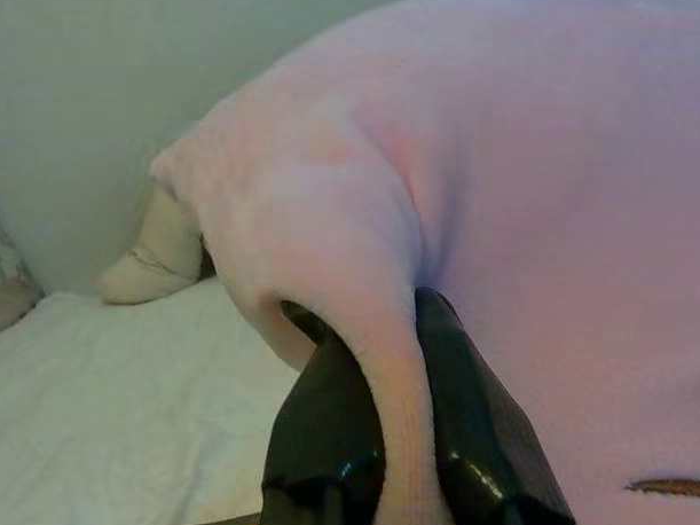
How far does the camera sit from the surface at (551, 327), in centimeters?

10.7 centimeters

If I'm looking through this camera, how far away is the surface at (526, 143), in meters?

0.127 meters

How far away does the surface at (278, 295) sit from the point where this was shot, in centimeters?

7.9 centimeters

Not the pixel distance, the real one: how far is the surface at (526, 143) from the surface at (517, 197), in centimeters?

1.7 centimeters

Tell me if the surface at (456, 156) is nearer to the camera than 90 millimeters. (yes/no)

no

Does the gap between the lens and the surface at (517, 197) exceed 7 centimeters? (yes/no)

yes

